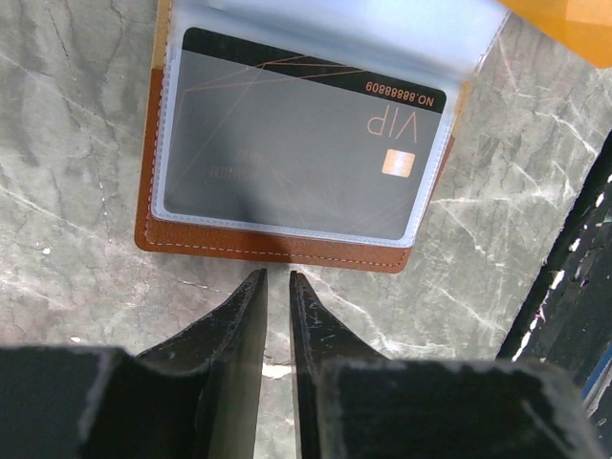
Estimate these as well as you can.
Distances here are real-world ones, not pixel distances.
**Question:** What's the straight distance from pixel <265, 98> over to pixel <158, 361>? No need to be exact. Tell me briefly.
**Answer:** The estimated distance from pixel <158, 361> to pixel <265, 98> is 8 centimeters.

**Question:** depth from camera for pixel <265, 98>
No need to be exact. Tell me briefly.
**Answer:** The camera sees pixel <265, 98> at a depth of 12 centimeters.

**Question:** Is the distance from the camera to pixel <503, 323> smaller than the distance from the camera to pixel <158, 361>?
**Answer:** No

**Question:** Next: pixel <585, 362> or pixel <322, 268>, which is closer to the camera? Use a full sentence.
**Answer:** Looking at pixel <585, 362> and pixel <322, 268>, the camera sits closer to pixel <322, 268>.

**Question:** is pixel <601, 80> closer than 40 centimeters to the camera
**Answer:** Yes

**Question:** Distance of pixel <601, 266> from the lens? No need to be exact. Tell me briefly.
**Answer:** The depth of pixel <601, 266> is 20 centimeters.

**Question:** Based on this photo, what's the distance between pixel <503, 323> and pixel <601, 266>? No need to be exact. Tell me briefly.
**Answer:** As the crow flies, pixel <503, 323> to pixel <601, 266> is 6 centimeters.

